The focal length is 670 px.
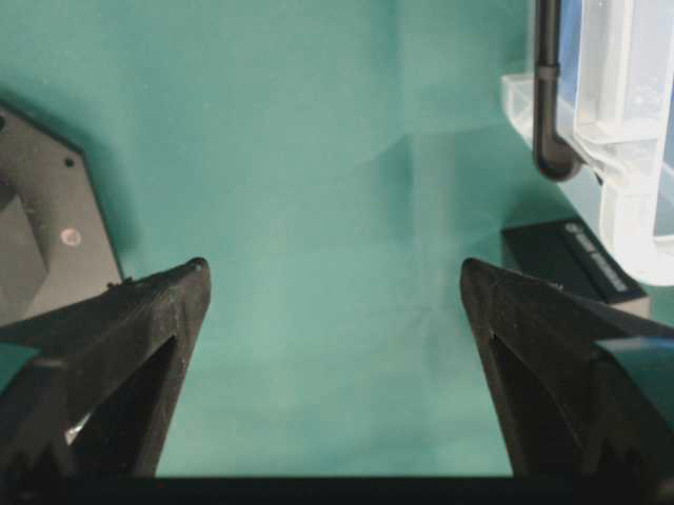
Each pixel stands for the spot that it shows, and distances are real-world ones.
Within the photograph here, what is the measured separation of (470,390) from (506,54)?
0.775 ft

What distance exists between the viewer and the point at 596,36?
210 mm

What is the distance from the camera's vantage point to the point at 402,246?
0.420m

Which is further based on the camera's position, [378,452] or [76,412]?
[378,452]

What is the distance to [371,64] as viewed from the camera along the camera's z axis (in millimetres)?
365

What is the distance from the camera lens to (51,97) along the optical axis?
0.367 meters

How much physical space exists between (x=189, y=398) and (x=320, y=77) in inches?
9.69

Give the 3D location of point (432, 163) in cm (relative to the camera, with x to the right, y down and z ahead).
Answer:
(6.3, -4.9, 39.5)

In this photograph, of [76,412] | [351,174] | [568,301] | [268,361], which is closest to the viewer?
[76,412]

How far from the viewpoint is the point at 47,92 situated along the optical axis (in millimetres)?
366

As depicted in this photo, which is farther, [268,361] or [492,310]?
[268,361]

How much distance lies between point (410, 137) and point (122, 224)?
180 millimetres

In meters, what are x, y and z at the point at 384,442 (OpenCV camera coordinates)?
(0.044, 0.146, 0.501)

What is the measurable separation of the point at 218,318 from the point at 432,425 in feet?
0.586

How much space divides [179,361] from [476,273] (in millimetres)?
68

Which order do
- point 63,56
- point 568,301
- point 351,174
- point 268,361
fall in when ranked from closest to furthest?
point 568,301, point 63,56, point 351,174, point 268,361

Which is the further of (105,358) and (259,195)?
(259,195)

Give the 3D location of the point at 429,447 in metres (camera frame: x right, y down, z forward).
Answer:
(0.078, 0.151, 0.504)

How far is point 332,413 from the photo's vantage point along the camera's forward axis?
0.486 metres

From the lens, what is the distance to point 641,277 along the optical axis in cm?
24.5

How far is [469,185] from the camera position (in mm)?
403

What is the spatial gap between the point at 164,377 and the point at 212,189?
10.55 inches

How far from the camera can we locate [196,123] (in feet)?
1.237
